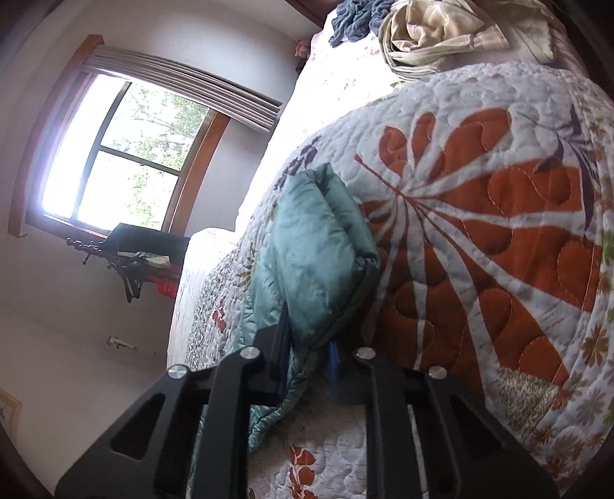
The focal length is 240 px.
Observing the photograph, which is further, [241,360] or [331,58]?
[331,58]

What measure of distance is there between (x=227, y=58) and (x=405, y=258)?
2.466 m

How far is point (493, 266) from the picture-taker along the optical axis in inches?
2.80

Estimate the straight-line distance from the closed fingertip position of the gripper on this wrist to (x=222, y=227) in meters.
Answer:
2.045

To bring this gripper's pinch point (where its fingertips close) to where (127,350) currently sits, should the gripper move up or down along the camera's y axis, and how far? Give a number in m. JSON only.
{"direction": "down", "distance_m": 0.918}

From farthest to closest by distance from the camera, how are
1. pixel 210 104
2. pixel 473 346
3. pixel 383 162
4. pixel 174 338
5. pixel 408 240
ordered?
pixel 210 104 > pixel 174 338 > pixel 383 162 > pixel 408 240 > pixel 473 346

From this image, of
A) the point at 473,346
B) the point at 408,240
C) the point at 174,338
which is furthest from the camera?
the point at 174,338

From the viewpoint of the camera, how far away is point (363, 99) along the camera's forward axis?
797mm

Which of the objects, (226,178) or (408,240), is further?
(226,178)

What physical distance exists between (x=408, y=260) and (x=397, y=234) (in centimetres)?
1.6

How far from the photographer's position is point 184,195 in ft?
5.993

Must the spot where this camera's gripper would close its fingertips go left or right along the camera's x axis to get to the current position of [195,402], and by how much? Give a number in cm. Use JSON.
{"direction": "left", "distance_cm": 3.7}

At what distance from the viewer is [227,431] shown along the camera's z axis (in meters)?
0.041

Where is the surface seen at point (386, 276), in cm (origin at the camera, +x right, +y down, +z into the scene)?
(4.0, 1.3, 11.5)

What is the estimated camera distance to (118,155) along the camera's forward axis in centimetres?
147.0

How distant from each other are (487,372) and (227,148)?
2241mm

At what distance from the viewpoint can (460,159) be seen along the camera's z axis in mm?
93

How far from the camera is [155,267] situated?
159.8cm

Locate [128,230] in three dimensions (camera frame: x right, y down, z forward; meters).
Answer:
(-1.385, -0.159, 1.424)

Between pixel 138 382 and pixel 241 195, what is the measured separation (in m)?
2.024

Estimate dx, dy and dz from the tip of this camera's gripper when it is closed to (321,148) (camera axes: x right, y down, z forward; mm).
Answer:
(12, -144, 103)

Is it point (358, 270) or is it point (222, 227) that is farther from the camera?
point (222, 227)

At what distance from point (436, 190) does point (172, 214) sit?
7.221 feet

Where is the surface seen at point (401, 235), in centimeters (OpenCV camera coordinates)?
(4.8, -0.8, 11.5)

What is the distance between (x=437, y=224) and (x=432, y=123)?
6.9 centimetres

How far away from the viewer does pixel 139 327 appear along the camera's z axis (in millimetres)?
1704

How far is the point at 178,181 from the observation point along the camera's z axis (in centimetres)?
183.4
